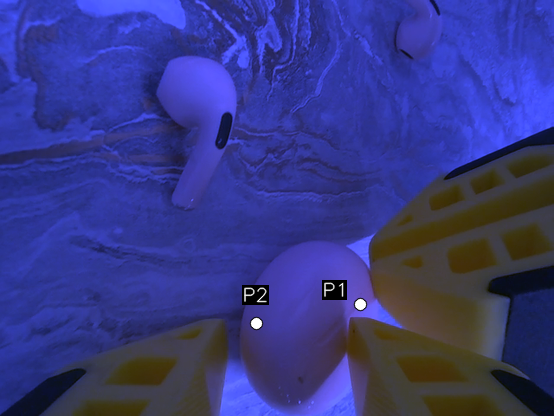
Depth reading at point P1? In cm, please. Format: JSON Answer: {"answer_cm": 10}
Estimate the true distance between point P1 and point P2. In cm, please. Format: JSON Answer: {"answer_cm": 3}
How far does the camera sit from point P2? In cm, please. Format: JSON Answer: {"answer_cm": 9}
